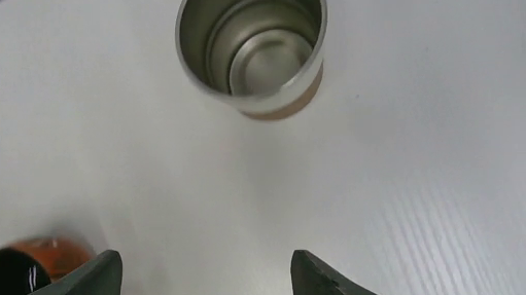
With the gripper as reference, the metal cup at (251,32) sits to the right.
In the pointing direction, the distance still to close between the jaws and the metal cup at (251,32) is 17.8 centimeters.
